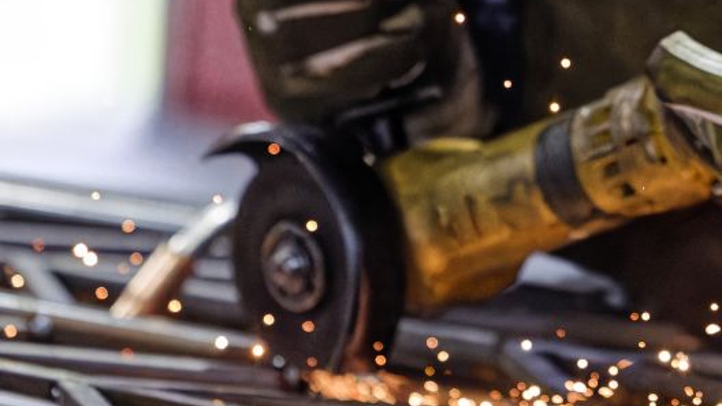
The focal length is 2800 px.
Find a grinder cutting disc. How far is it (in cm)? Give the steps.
Position in the image: (317, 250)
Edges: (285, 127), (348, 368)
Apparent size = √((348 - 285)² + (368 - 127)²) = 249 px
Actual size ≈ 12.9 cm
Distance from the camera = focal length × actual size / apparent size = 2800 × 12.9 / 249 = 145.1 cm
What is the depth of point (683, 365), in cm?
144.9
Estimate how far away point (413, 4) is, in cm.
154.3
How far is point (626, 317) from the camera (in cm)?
153.3
